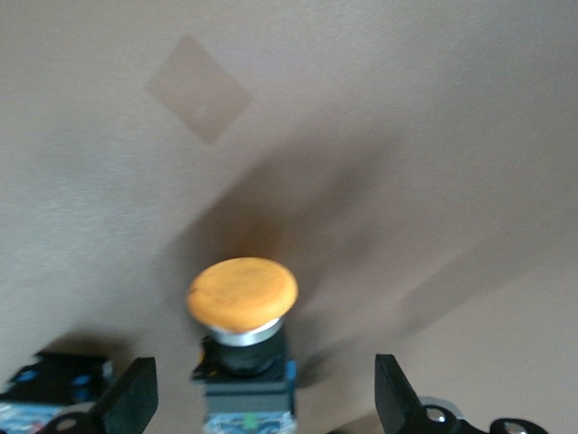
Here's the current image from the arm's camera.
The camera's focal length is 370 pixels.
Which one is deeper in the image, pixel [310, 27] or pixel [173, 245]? Pixel [173, 245] is the farther one.
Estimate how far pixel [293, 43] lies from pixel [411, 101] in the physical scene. 4.5 cm or so.
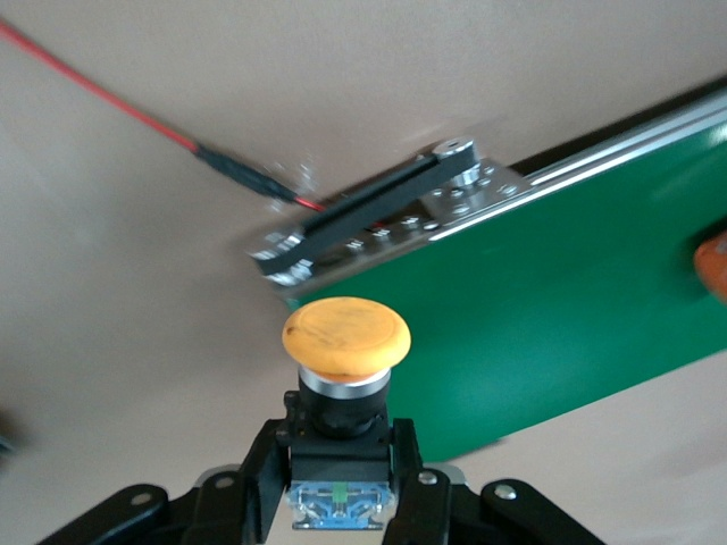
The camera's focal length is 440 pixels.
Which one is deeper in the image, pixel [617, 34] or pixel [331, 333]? Pixel [617, 34] is the farther one.
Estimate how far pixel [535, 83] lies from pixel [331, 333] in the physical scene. 20.3 cm or so.
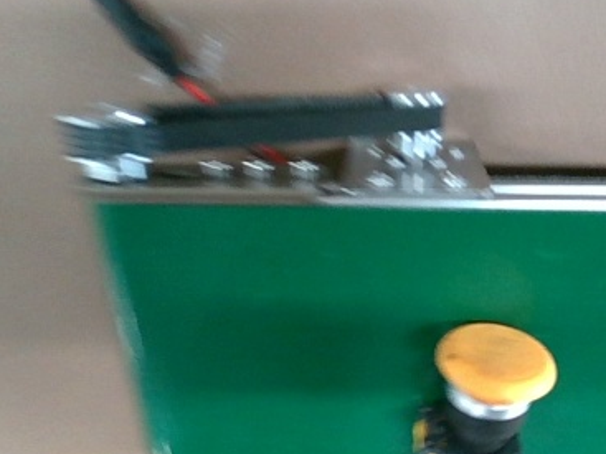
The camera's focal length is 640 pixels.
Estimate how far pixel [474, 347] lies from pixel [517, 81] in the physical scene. 10.9 cm or so.
